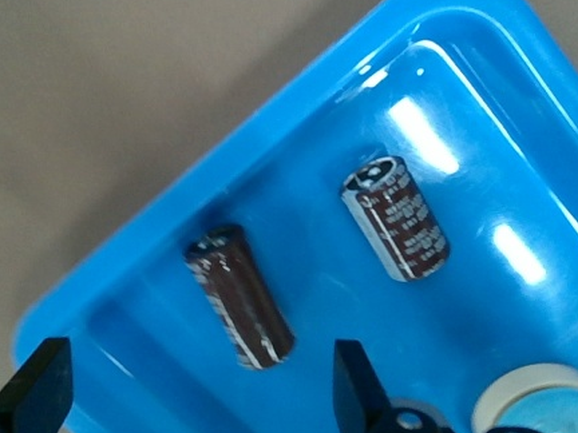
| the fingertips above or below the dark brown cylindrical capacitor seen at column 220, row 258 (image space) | Below. |
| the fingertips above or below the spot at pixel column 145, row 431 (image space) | Above. |
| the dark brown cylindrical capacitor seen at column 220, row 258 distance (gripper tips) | 0.06 m. |
